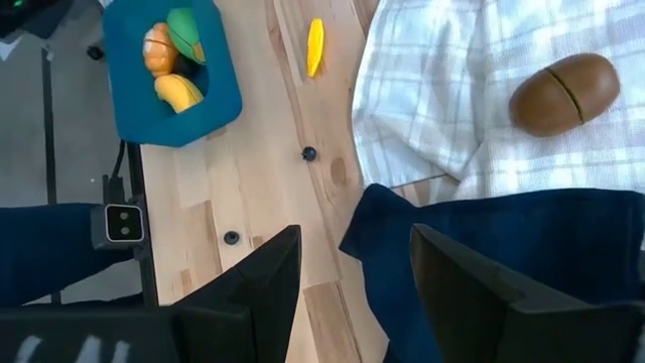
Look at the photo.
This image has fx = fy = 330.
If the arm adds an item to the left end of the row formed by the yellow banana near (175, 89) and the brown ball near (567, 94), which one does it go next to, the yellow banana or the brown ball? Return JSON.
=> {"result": "the yellow banana"}
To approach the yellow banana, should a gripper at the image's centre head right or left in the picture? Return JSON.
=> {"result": "left"}
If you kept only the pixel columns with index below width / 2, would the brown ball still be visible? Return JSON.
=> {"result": "no"}
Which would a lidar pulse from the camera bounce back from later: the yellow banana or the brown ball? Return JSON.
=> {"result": "the yellow banana"}
